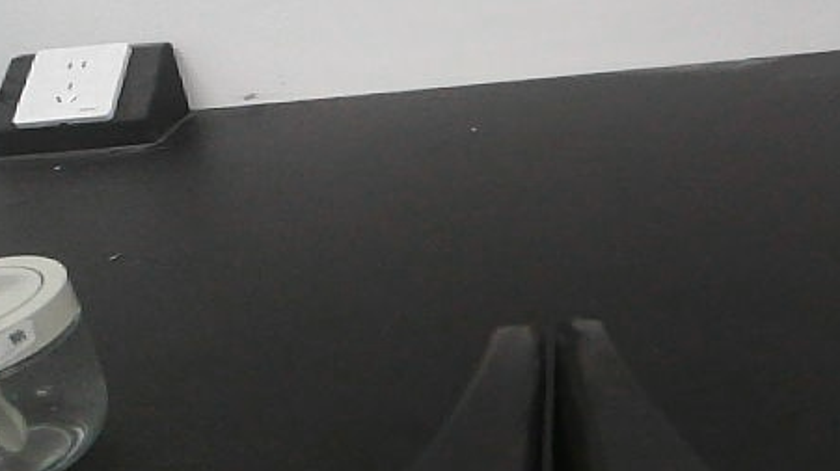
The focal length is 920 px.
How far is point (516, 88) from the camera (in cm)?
86.3
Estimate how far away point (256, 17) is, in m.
0.868
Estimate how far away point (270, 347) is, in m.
0.483
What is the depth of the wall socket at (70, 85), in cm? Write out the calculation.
Physical span ≈ 8.8 cm
Opposite edges: (24, 89), (122, 81)
Span in the image = √((122 − 24)² + (89 − 81)²) = 98 px
Distance = focal length × physical span / span in the image = 920 × 8.8 / 98 = 82.6 cm
